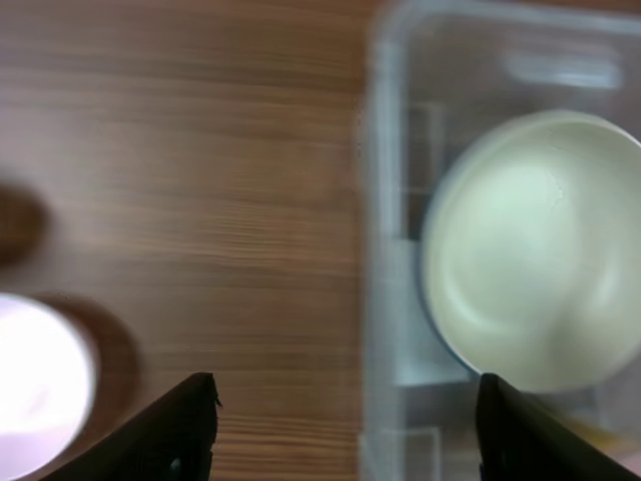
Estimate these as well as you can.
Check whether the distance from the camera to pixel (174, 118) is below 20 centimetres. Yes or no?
no
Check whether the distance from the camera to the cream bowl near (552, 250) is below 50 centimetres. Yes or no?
yes
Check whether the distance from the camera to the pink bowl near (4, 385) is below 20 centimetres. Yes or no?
no
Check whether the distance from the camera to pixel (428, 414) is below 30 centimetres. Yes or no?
no
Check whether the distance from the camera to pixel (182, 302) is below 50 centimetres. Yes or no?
yes
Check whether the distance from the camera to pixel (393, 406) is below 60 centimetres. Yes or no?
yes
